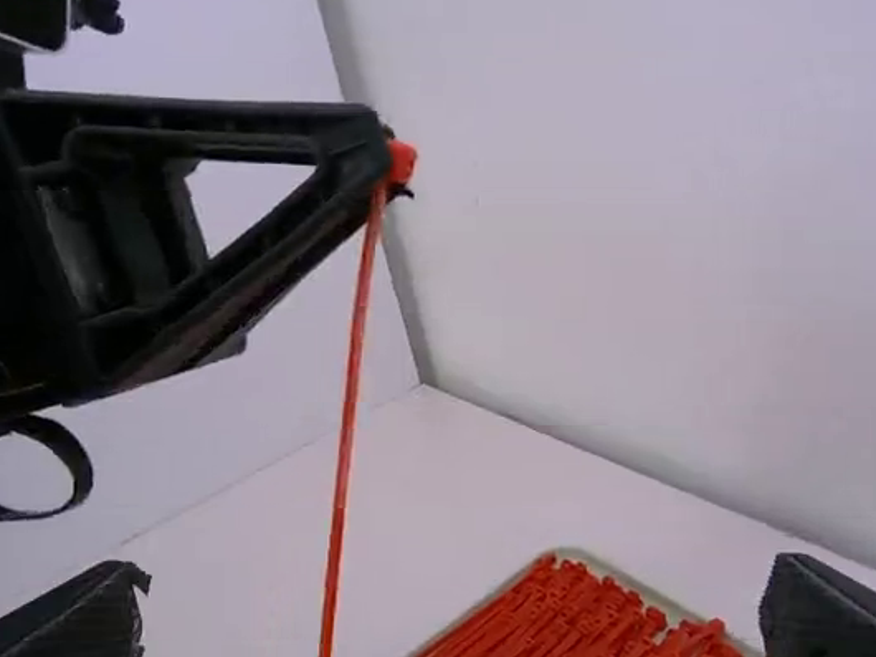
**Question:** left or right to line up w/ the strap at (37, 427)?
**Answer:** Left.

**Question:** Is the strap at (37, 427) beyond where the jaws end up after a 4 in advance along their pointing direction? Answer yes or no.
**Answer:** No.

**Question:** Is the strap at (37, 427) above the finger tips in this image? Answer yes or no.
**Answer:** Yes.

